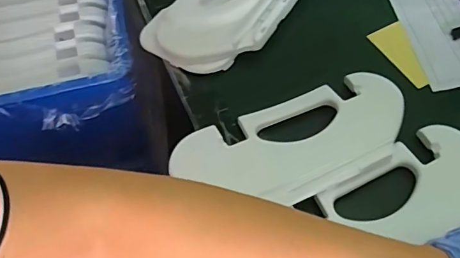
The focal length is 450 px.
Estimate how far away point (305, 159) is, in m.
0.450
